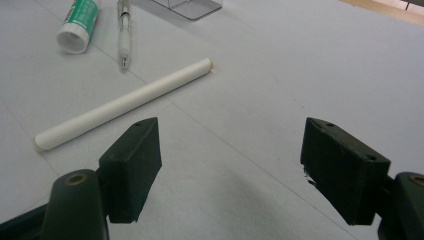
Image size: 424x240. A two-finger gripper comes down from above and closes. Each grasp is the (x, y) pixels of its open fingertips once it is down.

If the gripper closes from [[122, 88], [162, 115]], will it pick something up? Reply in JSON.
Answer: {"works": true}

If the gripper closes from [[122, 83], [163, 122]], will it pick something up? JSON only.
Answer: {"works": true}

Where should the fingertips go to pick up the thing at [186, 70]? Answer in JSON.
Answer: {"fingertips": [[130, 90], [148, 115]]}

